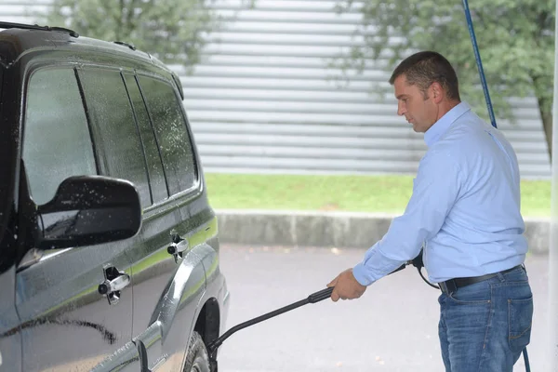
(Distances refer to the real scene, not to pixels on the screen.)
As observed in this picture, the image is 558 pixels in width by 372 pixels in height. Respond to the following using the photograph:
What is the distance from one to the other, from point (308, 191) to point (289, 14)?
2675 mm

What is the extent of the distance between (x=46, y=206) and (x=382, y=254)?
1.85 meters

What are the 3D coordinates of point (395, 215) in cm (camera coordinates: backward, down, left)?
(-1129, 35, -139)

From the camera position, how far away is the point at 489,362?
3.78m

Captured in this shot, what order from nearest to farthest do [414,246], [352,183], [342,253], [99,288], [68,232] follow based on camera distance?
[68,232] → [99,288] → [414,246] → [342,253] → [352,183]

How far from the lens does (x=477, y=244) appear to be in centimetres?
380

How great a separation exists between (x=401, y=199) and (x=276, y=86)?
272 centimetres

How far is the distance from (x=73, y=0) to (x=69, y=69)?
11.4 metres

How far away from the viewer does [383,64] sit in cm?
1436

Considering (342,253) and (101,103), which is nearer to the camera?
(101,103)

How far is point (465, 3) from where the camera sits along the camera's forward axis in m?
4.77

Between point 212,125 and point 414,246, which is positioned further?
point 212,125

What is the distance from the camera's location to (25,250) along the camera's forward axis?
7.35ft

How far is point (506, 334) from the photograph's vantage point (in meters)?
3.80

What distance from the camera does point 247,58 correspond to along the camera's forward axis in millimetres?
14375

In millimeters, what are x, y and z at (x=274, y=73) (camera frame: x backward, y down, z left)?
(-14352, -1715, 64)

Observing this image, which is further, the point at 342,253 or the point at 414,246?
the point at 342,253

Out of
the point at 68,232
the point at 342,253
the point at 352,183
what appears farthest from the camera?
the point at 352,183

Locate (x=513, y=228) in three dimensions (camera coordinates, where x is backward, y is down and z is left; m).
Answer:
(-3.86, 0.17, -0.96)

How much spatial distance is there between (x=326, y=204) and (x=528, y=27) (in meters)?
3.84

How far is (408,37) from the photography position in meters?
14.0

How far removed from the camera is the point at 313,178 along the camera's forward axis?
47.5 ft

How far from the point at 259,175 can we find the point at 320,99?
1.51 m
